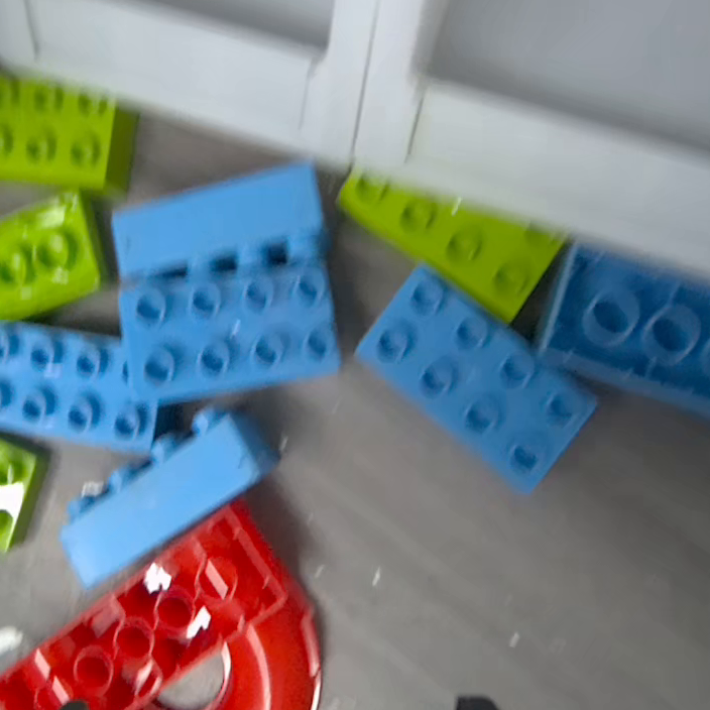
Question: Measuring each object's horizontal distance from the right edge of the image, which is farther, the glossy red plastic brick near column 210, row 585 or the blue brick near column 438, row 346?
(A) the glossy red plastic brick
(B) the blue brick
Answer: A

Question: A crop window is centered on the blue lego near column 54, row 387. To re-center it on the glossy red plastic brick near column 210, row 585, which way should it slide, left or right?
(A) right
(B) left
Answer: A

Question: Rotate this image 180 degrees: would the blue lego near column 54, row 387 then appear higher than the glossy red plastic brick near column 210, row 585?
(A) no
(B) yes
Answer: A

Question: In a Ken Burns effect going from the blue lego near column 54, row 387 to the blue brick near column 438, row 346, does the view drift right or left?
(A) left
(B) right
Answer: B

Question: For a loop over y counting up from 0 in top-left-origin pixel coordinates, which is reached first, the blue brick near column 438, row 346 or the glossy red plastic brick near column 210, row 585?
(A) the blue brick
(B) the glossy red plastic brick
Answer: A

